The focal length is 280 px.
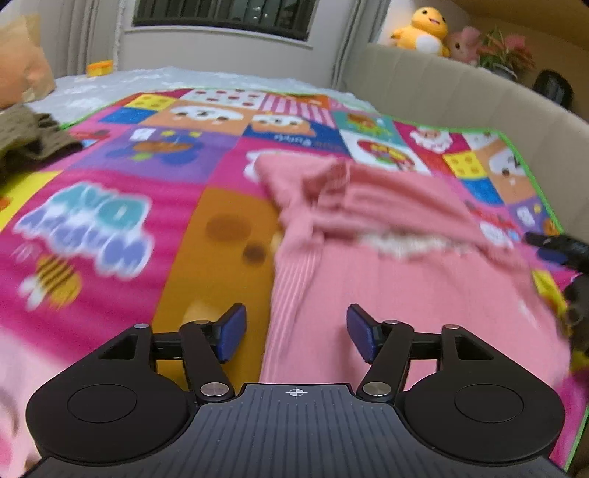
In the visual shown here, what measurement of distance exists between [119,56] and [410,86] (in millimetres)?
1918

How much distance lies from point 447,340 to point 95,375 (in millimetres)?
112

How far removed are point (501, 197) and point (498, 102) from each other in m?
0.290

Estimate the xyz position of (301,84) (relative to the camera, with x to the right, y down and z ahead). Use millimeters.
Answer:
(24, -682, 1041)

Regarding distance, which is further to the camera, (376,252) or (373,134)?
(373,134)

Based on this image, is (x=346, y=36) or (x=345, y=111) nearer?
(x=345, y=111)

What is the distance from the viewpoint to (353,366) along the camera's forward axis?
5.69 inches

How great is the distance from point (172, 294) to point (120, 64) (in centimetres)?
214.7

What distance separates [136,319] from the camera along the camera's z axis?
5.58 inches

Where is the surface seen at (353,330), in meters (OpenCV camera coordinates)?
(0.027, 0.042, 0.125)

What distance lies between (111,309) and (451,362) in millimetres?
177

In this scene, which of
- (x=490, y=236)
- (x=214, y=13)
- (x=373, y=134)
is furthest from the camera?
(x=214, y=13)

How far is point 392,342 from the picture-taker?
0.086 metres

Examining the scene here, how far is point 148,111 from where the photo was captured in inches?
17.03

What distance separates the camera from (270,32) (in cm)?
160.5

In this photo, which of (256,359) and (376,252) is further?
(376,252)

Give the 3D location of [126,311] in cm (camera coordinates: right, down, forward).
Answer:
(-10.4, 4.2, 14.3)

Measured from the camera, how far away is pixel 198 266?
0.181 meters

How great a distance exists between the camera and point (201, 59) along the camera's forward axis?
156.7cm

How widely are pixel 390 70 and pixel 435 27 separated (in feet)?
1.385

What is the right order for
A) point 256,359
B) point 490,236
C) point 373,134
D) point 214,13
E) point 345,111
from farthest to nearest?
1. point 214,13
2. point 345,111
3. point 373,134
4. point 490,236
5. point 256,359

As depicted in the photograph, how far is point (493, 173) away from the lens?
0.522 meters

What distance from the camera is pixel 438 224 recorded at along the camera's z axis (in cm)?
26.0
